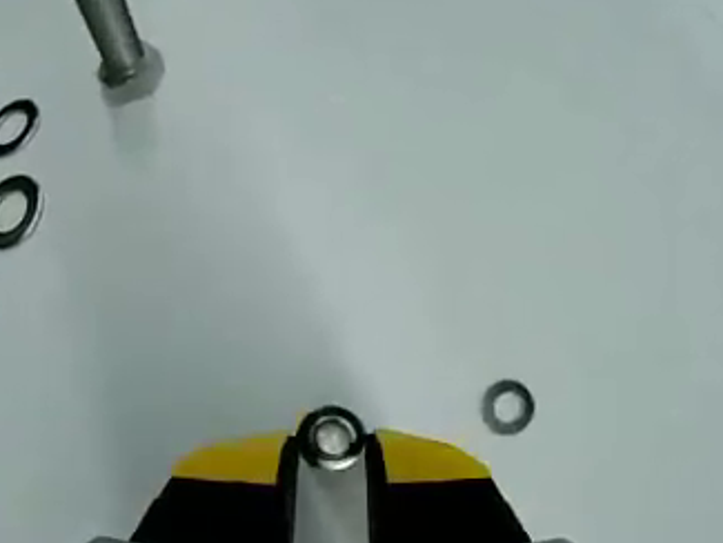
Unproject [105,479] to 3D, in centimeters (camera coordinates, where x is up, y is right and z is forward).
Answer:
(-7.5, -8.6, 13.4)

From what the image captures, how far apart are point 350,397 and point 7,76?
0.248 m

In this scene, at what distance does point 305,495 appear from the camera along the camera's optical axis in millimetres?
141

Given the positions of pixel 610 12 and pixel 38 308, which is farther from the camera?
pixel 610 12

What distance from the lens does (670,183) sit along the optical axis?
19.9 centimetres

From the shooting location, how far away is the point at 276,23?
0.213 meters

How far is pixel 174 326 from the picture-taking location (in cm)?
15.7

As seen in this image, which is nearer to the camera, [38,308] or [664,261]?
[38,308]

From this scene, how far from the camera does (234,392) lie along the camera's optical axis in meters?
0.151

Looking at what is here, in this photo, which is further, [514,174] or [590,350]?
[514,174]

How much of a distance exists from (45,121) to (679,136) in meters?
0.335

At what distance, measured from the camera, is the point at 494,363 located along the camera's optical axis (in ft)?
0.531

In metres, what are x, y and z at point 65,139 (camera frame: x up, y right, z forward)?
(0.059, -0.136, 0.180)

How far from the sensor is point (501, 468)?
14.9 centimetres

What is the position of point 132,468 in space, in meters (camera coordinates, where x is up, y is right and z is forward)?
(-0.070, -0.076, 0.137)

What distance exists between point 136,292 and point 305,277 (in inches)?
2.49

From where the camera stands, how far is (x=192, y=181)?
17.7 cm

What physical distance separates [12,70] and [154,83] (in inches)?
4.06

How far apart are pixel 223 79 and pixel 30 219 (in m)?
0.109

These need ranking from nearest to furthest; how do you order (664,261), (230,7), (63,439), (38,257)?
(63,439)
(38,257)
(664,261)
(230,7)

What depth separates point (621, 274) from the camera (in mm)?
179

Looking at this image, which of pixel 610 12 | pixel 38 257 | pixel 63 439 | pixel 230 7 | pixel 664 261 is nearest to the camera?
pixel 63 439

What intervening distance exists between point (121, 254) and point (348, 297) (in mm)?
88
